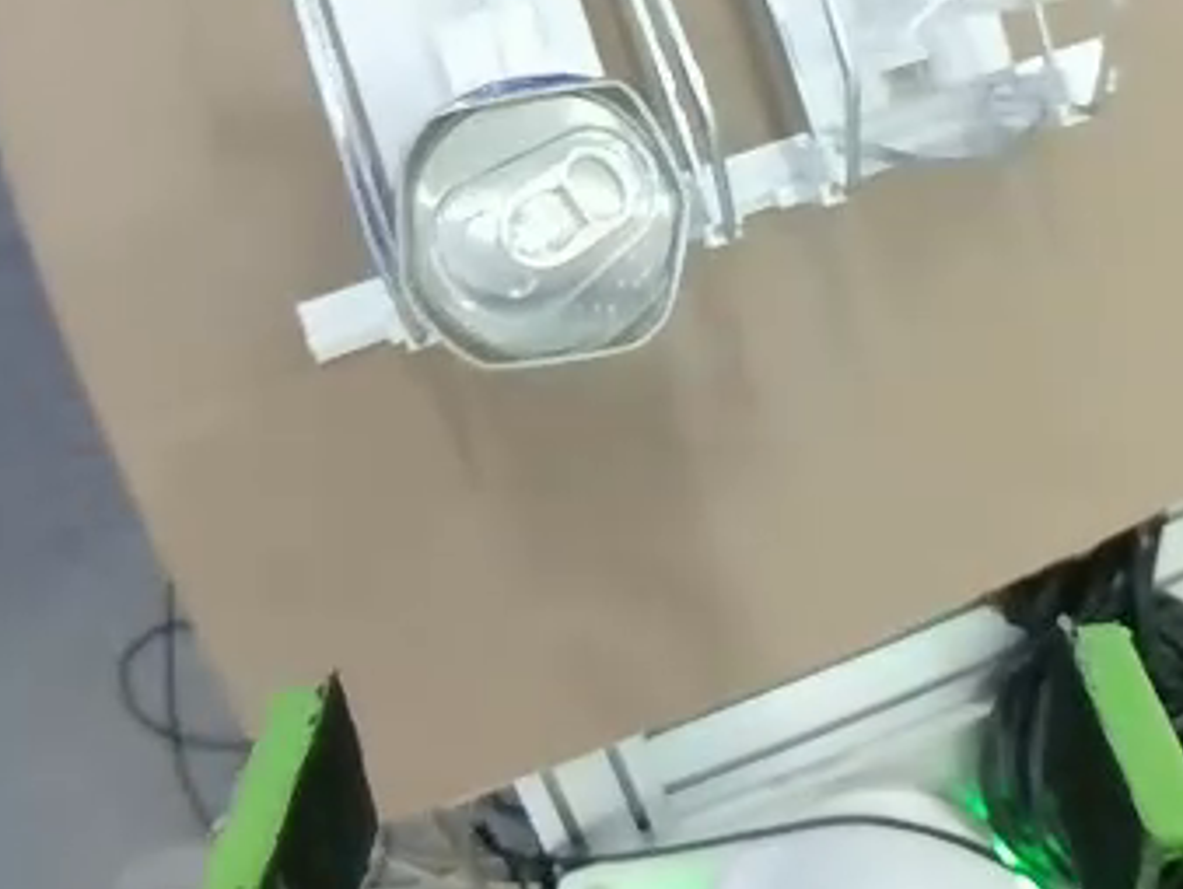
the can real width (millimeters)	49
the can z distance from camera (millimeters)	213
